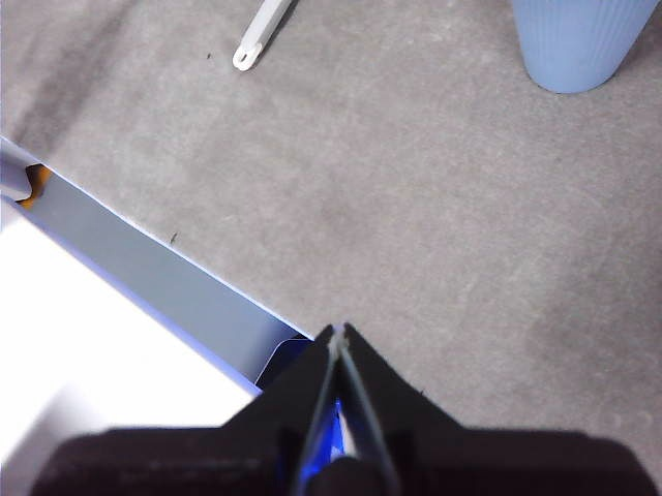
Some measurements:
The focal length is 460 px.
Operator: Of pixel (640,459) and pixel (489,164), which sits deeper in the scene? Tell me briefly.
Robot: The more distant is pixel (489,164).
